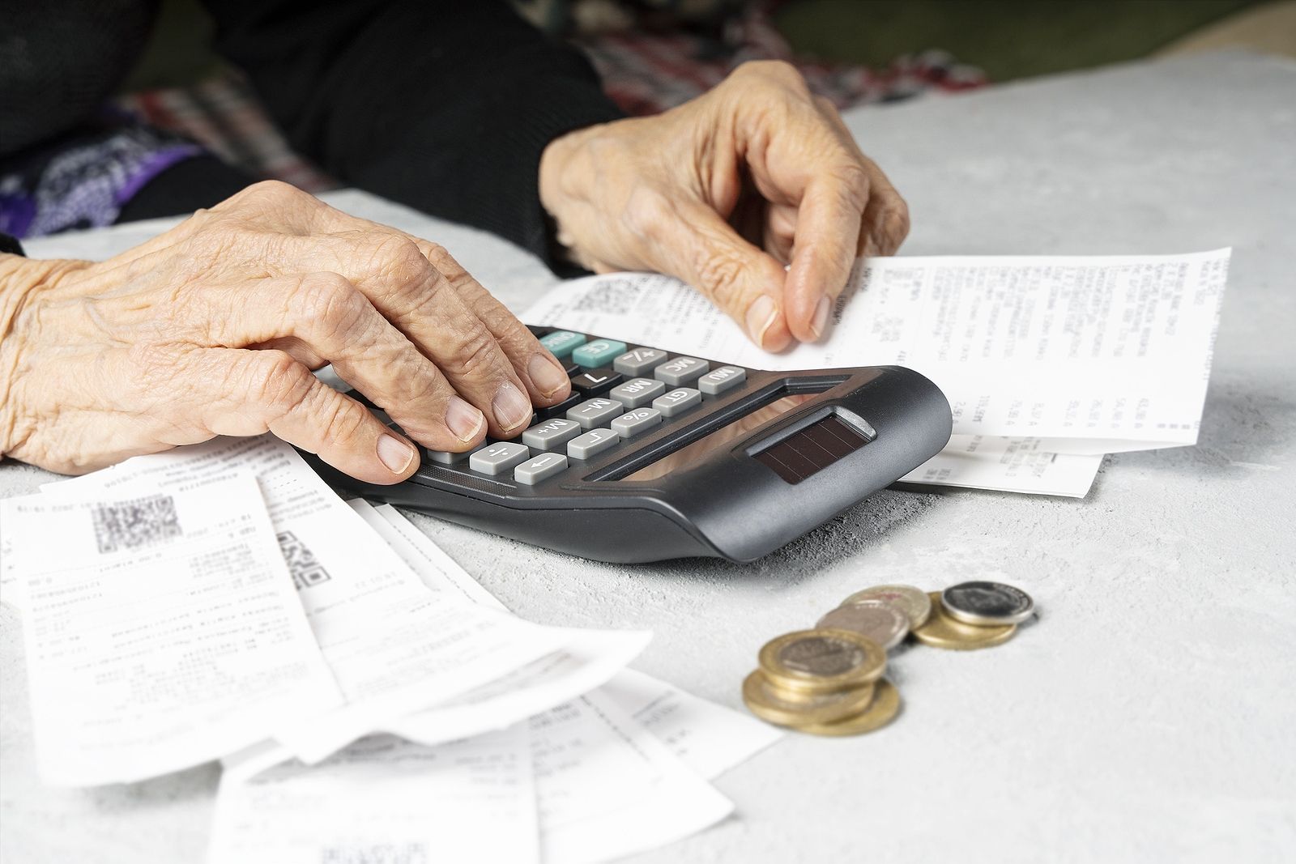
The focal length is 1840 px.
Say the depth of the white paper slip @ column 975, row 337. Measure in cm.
47

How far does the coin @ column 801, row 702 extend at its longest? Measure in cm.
2

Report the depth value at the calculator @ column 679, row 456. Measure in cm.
41

